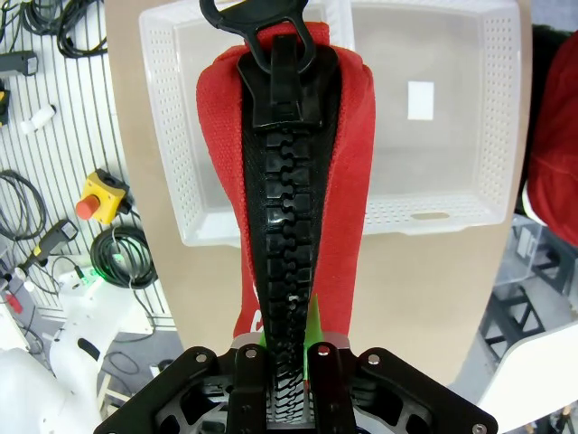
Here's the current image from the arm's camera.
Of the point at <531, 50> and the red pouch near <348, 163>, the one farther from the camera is the point at <531, 50>.
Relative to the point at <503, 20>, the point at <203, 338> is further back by 30.6cm.
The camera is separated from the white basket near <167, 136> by 34.7cm.
